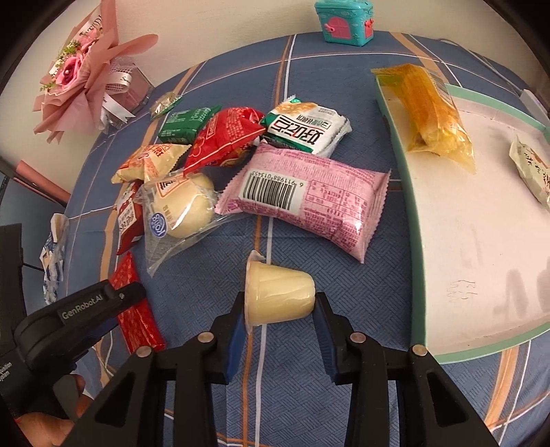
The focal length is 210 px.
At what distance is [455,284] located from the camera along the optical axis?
10.3cm

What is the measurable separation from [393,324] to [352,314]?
29 mm

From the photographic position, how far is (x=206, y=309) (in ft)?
0.495

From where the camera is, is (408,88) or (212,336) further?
(408,88)

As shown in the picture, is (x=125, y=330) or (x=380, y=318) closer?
(x=380, y=318)

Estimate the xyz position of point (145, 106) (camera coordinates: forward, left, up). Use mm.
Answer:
(339, 307, 312)

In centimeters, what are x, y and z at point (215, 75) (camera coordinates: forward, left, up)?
(26.9, 10.9, 28.7)

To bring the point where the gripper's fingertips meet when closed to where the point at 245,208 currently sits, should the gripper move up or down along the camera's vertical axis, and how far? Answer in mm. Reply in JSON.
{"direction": "up", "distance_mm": 58}

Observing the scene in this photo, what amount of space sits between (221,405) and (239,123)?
214 mm

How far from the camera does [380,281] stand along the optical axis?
0.123m

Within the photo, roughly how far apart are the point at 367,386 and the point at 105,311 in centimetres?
16.7

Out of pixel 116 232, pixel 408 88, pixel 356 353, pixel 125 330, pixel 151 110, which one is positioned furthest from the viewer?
pixel 151 110

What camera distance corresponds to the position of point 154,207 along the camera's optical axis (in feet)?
0.431

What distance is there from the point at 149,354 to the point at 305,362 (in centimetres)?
9.6

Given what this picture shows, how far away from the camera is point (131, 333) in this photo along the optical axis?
0.482 feet

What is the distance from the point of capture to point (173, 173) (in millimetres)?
157

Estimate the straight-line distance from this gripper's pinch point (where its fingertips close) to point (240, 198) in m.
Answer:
0.069

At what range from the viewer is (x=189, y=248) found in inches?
6.78

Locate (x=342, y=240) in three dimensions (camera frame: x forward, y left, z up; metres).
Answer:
(0.120, -0.037, 0.001)

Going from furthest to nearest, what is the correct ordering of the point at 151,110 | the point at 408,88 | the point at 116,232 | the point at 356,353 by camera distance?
the point at 151,110, the point at 116,232, the point at 408,88, the point at 356,353

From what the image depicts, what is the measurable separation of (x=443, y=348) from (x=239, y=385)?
0.473ft

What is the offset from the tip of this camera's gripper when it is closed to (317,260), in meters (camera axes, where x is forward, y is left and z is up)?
(0.010, -0.025, 0.024)

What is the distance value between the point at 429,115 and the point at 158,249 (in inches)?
8.01

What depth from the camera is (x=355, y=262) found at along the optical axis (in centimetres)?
13.1

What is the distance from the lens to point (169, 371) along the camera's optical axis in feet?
0.203

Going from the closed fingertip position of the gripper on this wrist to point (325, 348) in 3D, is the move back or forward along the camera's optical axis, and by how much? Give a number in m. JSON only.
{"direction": "back", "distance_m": 0.049}
